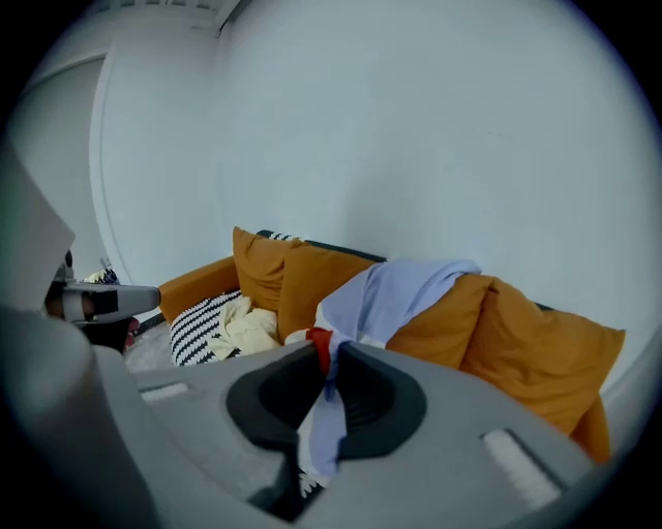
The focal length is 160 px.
Give the depth of the point at [286, 193] relative to the camera. Answer: Approximately 64cm
Estimate the camera's range to the point at [394, 195]. Answer: Approximately 40cm
Can you tell how far the point at [429, 296] is from the camera? Answer: Approximately 26cm
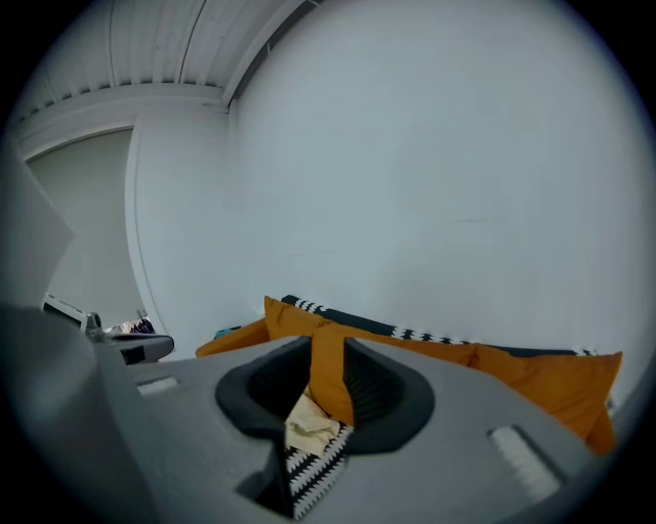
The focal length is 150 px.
Give the depth of the point at [331, 289] relative to the camera. Answer: Approximately 72cm
Estimate the camera's range to the point at [399, 151]. Answer: Approximately 39cm
Can you tell how far the point at [439, 220] is from the camera? Answer: Approximately 37cm
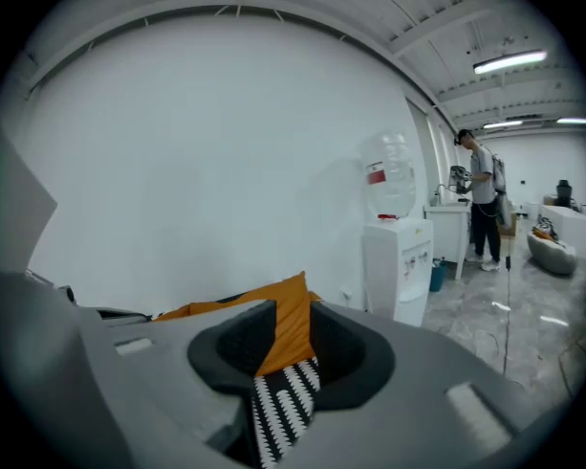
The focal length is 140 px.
Give the depth of the point at [307, 167] relative to the camera. Answer: Approximately 72cm
Estimate the camera's range to the point at [350, 189]. Answer: Approximately 85cm
Can you tell how far the point at [343, 292] is from the camera? Answer: Approximately 90cm
